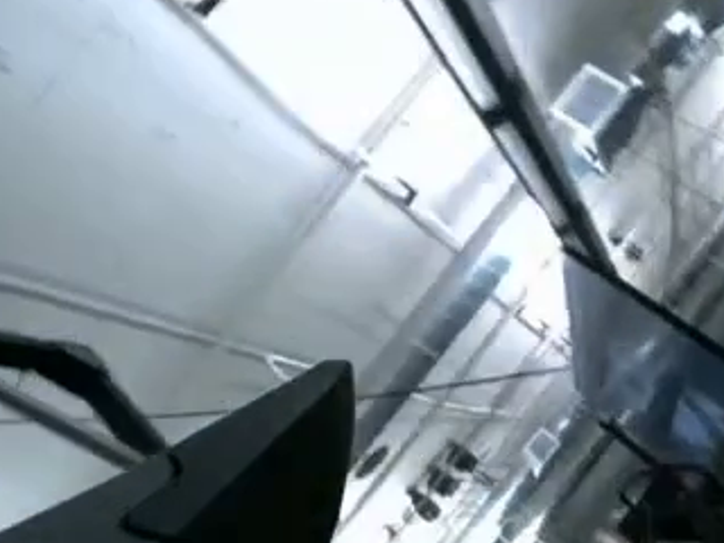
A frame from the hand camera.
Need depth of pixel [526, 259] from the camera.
Its depth is about 406 centimetres.
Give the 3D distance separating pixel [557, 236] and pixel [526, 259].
Just about 35 centimetres.
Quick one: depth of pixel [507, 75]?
258 centimetres from the camera.
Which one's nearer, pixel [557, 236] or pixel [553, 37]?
Pixel [553, 37] sits closer.
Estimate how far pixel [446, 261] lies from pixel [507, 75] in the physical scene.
The distance is about 130 centimetres.
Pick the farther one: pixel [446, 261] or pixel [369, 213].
The farther one is pixel [446, 261].
